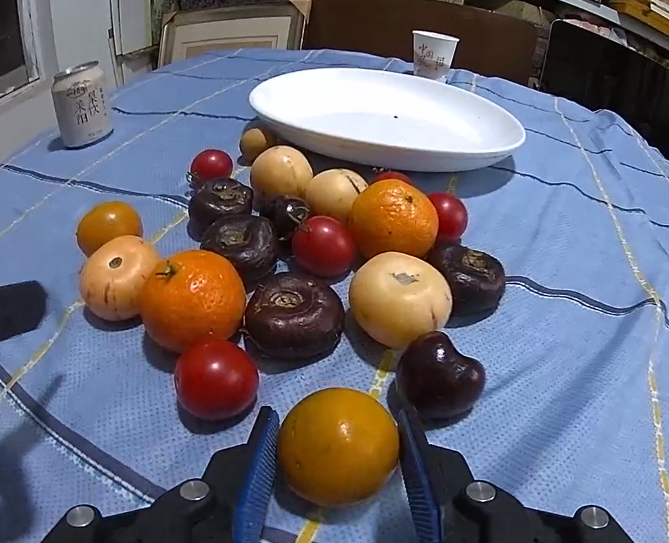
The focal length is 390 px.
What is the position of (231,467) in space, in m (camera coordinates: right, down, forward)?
(-0.024, 0.045, 0.080)

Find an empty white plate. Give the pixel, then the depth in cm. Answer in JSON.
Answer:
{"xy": [381, 120], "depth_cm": 37.0}

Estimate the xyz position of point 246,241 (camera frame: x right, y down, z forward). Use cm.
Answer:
(-4.3, -1.5, 18.9)

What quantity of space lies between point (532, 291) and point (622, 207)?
0.207 meters

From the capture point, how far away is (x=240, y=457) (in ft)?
0.277

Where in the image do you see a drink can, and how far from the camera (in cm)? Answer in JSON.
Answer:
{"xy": [80, 105], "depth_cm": 32.2}

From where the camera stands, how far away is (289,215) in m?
0.202

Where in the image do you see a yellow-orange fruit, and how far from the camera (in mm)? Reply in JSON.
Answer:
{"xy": [337, 457], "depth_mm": 95}

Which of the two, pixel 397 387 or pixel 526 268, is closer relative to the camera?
pixel 397 387

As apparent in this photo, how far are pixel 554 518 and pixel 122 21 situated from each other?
1811 millimetres

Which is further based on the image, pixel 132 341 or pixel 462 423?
pixel 132 341

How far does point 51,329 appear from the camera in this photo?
16.2 centimetres

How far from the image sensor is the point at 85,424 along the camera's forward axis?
0.125 metres

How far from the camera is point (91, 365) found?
5.83 inches

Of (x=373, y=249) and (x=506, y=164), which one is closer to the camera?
(x=373, y=249)

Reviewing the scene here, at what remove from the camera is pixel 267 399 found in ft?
0.470

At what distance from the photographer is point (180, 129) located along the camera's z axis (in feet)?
1.203

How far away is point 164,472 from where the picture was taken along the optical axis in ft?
0.377

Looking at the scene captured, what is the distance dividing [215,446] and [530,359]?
0.467 feet

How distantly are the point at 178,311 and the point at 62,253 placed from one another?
0.141m
